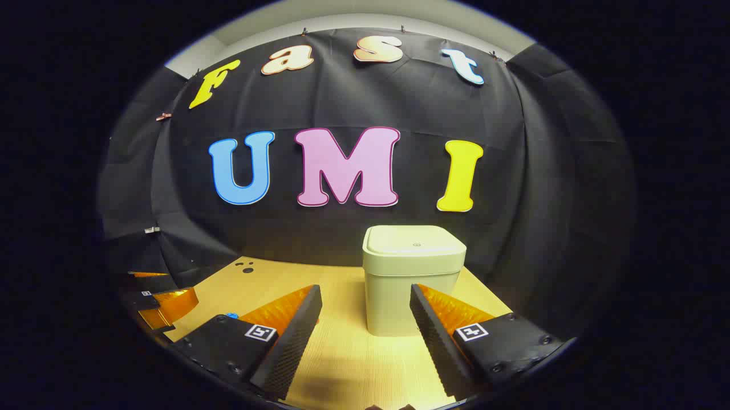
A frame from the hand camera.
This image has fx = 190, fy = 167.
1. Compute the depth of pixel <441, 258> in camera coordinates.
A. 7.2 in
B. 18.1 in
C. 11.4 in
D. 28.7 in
C. 11.4 in
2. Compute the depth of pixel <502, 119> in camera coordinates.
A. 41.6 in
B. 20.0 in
B. 20.0 in
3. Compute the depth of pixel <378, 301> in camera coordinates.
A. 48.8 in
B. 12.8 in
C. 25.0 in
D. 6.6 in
B. 12.8 in
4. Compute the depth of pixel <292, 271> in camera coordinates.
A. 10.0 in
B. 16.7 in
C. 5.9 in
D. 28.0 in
D. 28.0 in
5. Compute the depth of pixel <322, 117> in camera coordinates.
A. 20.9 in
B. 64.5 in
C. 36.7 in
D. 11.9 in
A. 20.9 in
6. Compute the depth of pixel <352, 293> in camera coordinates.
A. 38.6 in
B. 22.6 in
B. 22.6 in
